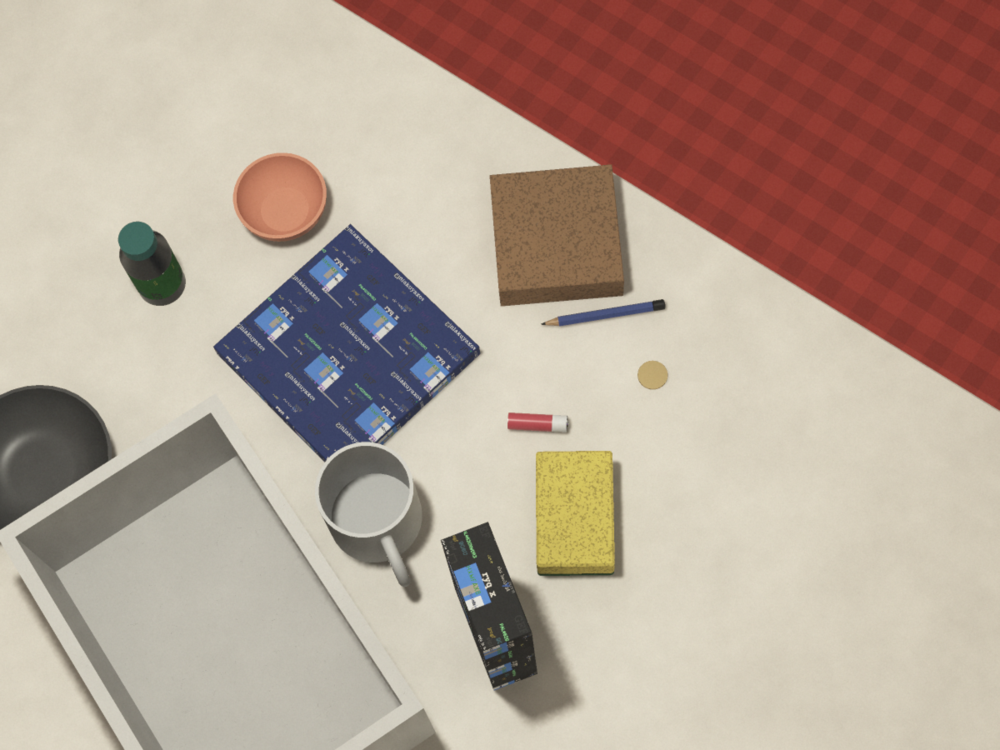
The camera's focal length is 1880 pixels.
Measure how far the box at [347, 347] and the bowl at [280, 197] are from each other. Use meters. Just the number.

0.16

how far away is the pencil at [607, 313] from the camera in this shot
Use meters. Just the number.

1.61

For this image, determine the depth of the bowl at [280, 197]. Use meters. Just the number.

1.66

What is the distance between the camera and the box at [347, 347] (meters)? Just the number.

1.60

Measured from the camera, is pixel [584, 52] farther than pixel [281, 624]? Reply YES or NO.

YES

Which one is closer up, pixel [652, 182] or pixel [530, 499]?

pixel [530, 499]

